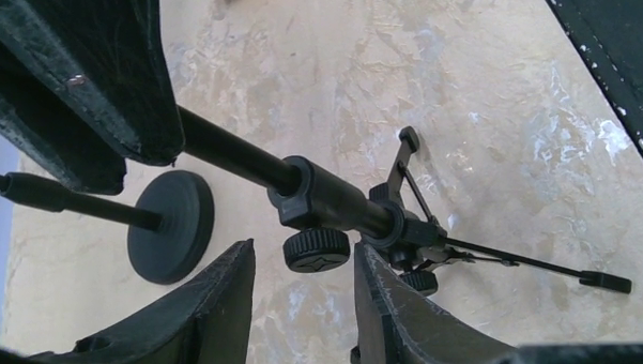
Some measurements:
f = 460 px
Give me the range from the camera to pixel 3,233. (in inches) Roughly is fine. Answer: Roughly 26 in.
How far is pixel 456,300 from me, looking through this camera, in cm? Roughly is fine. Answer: It's 28 cm away.
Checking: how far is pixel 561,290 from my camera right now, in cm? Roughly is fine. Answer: Approximately 25 cm.
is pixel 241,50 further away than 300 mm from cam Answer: Yes
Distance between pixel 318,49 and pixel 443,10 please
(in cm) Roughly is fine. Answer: About 11 cm, straight-line.
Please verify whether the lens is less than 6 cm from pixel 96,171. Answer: No
